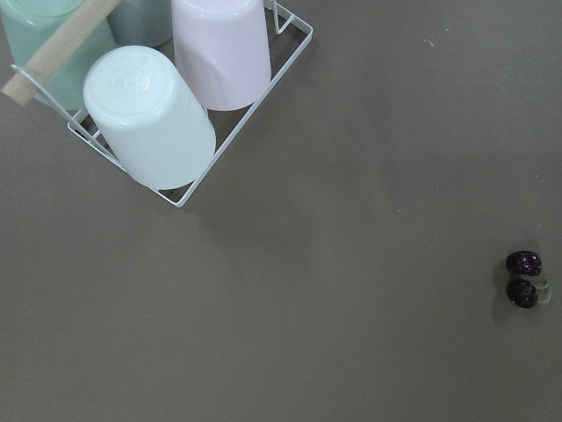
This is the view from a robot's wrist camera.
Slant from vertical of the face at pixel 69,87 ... 12°
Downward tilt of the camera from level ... 79°
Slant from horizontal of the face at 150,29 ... 79°
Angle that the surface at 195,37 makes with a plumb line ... 25°
